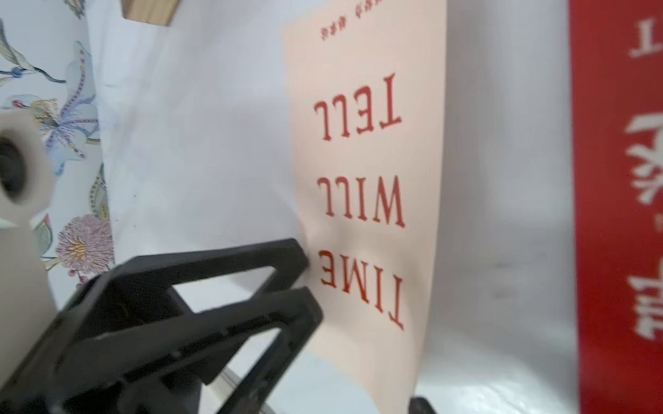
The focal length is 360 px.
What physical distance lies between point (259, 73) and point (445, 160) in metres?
0.111

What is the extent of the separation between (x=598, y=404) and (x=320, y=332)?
10.4 centimetres

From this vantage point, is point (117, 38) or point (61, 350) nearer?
point (61, 350)

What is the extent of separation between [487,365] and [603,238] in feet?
0.152

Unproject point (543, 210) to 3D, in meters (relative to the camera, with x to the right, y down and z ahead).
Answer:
(0.053, 0.001, 0.090)

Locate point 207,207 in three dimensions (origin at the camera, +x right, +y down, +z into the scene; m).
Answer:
(-0.086, 0.000, 0.248)

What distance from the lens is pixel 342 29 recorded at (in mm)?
132

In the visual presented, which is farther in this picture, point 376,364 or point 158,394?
point 376,364

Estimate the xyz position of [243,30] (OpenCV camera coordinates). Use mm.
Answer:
(-46, -85, 189)

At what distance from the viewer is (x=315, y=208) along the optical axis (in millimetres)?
156

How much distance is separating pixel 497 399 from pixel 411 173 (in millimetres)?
66

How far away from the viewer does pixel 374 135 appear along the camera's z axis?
12.3cm

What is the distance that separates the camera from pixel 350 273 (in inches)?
5.59

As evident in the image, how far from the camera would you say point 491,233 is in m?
0.101

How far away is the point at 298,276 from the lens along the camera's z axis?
16.2 cm

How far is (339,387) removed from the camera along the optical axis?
0.520 feet

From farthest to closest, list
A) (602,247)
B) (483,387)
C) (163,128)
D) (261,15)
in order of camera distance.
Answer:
(163,128) > (261,15) > (483,387) > (602,247)

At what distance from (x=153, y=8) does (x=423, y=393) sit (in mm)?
273

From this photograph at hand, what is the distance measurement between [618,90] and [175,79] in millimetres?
268

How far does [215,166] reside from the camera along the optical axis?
0.231 metres

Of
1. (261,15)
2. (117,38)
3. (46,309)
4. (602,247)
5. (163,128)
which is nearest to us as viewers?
(602,247)

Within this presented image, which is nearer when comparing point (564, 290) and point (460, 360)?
point (564, 290)

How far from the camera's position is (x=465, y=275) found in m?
0.108
